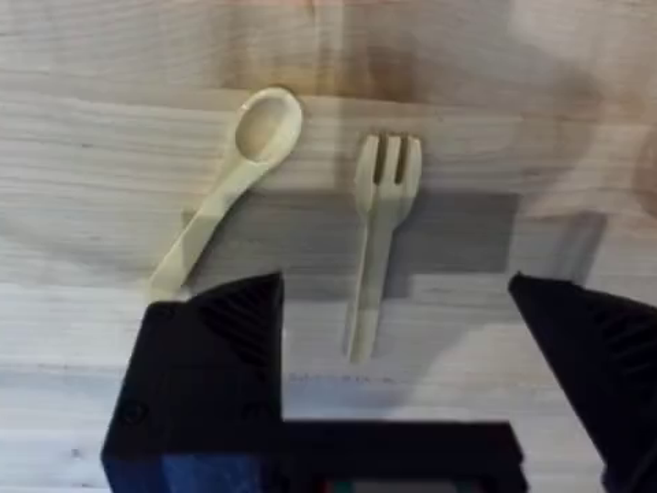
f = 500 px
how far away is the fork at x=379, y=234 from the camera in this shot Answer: about 21.8cm
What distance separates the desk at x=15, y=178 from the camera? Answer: about 18.9cm
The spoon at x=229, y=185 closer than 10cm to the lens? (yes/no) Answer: no
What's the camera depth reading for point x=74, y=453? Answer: about 26.1cm
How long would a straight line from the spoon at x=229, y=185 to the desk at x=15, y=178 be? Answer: about 8.5cm
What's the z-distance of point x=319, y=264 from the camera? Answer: about 22.2cm
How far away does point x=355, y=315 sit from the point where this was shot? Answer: about 23.7cm
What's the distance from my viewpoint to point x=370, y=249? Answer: about 22.1cm
